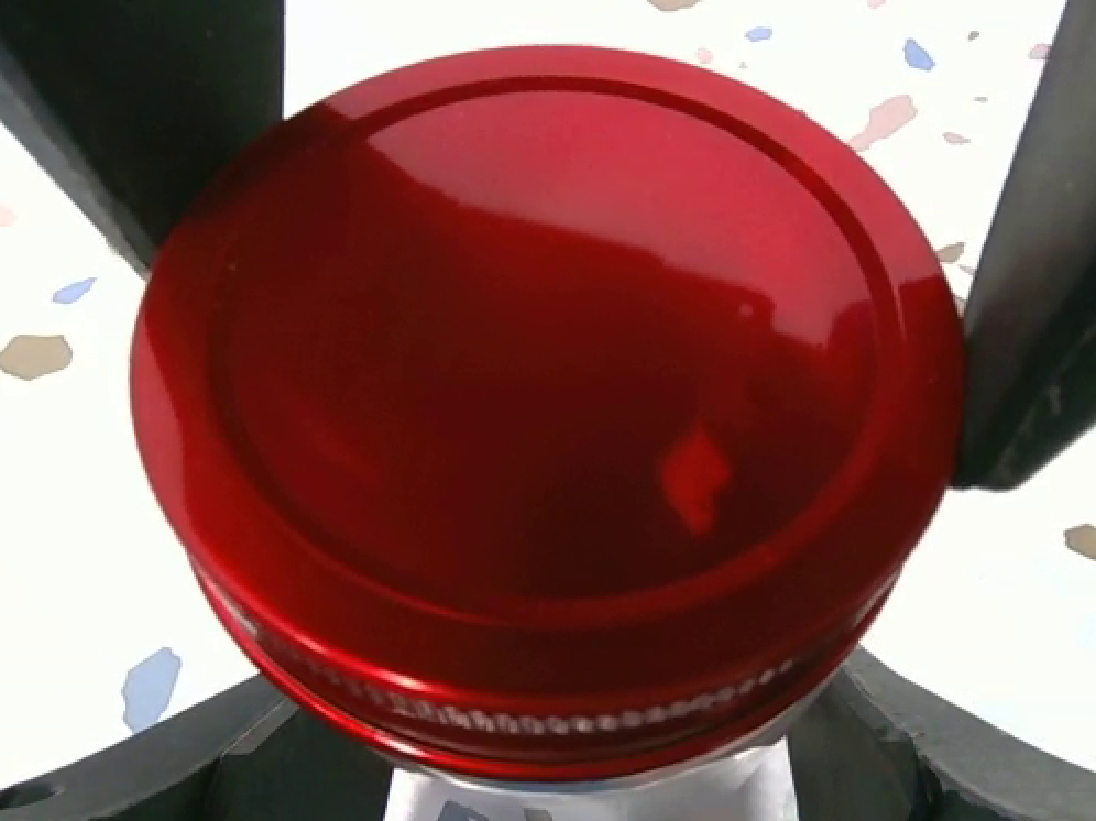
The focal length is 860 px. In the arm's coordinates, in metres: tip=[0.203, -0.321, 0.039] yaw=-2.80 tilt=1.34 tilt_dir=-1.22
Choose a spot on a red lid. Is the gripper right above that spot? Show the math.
Red lid: at (546, 357)
Going straight down, the gripper lands at: (594, 621)
Error right in the image ≈ 0.003 m
Error up in the image ≈ -0.013 m (measured in the arm's xy plane; from this camera angle, the point appears above the landing spot)
Image right, in the arm's axes = (cos(yaw), sin(yaw)) = (cos(-2.80), sin(-2.80)) = (-0.942, -0.335)
Image up, in the arm's axes = (-sin(yaw), cos(yaw)) = (0.335, -0.942)
Move = error right × image right + error up × image up = 0.003 × (-0.942, -0.335) + (-0.013) × (0.335, -0.942) = (-0.007, 0.011) m
Target = tip + move = (0.203, -0.321) + (-0.007, 0.011) = (0.196, -0.310) m
Length of the move = √((-0.007)² + 0.011²) = 0.013 m
Lined up (within 0.02 m)? 0.013 < 0.02, so yes
